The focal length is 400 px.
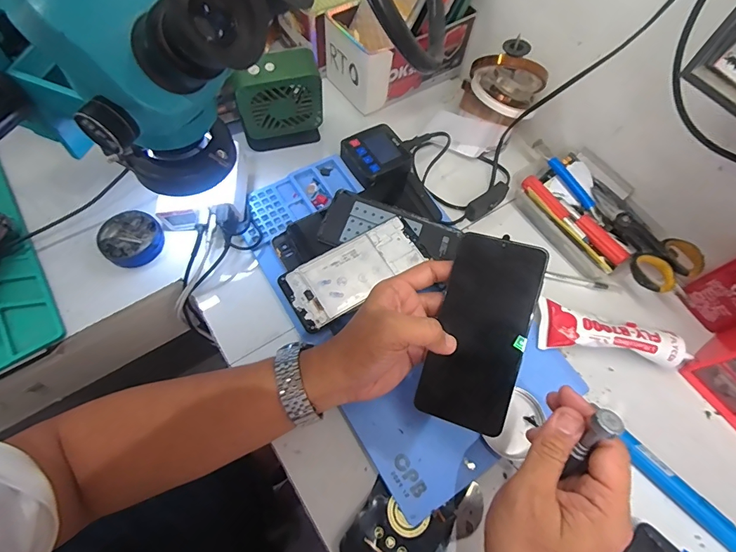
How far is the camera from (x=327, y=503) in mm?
353

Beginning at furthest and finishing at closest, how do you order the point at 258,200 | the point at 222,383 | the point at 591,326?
the point at 258,200, the point at 591,326, the point at 222,383

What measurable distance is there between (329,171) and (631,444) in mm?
428

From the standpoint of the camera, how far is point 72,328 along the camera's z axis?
1.346ft

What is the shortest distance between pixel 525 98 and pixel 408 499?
1.486 ft

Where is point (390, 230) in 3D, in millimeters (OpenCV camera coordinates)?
(25, -50, 448)

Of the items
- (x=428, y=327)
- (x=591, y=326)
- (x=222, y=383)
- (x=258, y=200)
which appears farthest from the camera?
(x=258, y=200)

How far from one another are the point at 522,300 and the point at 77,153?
449mm

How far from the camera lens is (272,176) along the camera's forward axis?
52.2 centimetres

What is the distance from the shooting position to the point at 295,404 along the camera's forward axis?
0.33 metres

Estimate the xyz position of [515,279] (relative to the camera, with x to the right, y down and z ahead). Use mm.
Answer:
(122, 3, 333)

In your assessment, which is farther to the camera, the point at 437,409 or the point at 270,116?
the point at 270,116

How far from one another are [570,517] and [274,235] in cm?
36.5

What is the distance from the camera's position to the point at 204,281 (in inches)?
16.99

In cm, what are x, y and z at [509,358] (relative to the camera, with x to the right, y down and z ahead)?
(11.5, 6.7, 32.7)

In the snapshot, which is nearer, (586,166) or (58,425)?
(58,425)

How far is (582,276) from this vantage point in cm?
46.9

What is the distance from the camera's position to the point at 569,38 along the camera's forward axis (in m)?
0.46

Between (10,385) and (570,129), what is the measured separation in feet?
2.24

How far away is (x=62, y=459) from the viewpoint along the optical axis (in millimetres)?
322

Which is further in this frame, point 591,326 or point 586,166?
point 586,166

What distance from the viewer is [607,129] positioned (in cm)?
46.4

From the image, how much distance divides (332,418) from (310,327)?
0.09m
